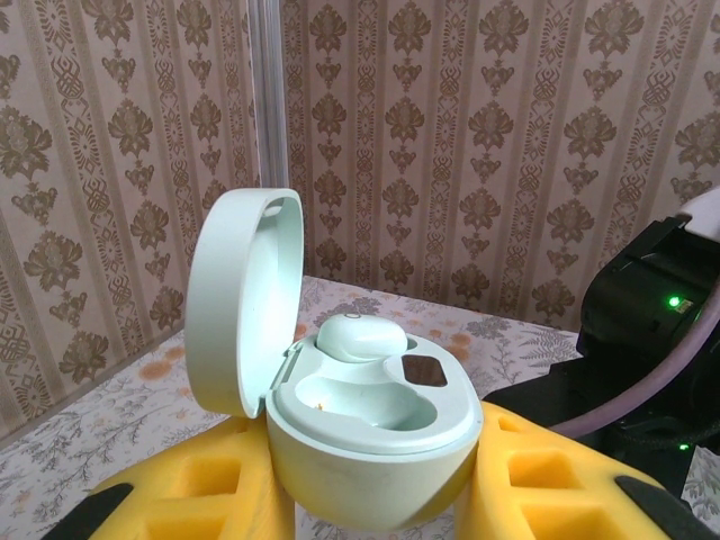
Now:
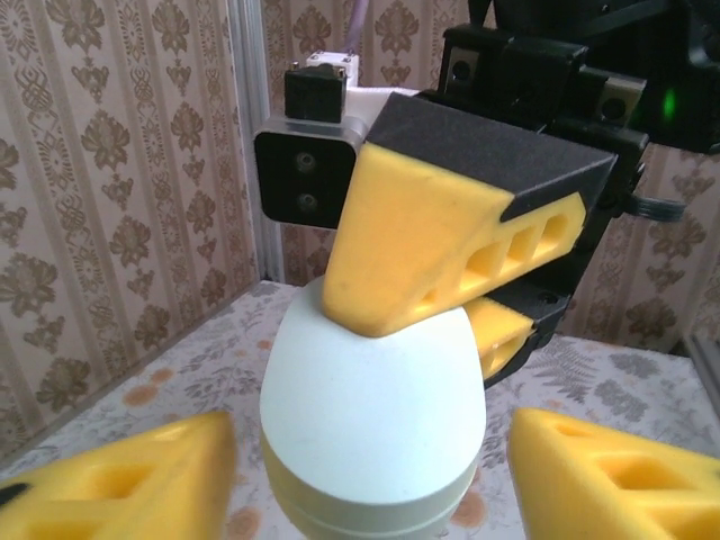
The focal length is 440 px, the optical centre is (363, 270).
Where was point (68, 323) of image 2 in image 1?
[89, 299]
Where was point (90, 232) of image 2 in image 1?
[113, 214]
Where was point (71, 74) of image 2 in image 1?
[101, 65]
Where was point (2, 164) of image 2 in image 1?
[37, 147]
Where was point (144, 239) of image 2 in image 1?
[162, 223]
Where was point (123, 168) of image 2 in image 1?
[145, 155]
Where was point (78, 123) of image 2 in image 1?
[105, 110]
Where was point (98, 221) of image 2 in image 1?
[120, 204]
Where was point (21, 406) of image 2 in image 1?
[46, 375]
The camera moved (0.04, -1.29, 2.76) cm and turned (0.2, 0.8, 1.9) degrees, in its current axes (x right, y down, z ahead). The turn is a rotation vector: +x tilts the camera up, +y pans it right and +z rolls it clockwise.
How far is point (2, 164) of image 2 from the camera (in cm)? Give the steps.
Same point in image 1: (37, 147)
Lens distortion: small
Corrected for the turn = (37, 147) rotated by (-0.2, -0.8, -1.9) degrees = (24, 158)
Shift in x = 24 - 2 = 22 px
Pixels from centre = 24 - 363 = -339 px
Depth = (focal length * move right - pixels from centre * move ahead) / shift = (440 * 0.04 - (-339) * 2.76) / 22 = (17.6 - (-935.64)) / 22 = 953.24 / 22 = 43.3 cm
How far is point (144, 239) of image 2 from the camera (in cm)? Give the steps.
Same point in image 1: (162, 223)
Lens distortion: small
Corrected for the turn = (162, 223) rotated by (-0.2, -0.8, -1.9) degrees = (153, 231)
Shift in x = 153 - 144 = 9 px, too small to triangulate
Depth by eye ~ 61.9 cm
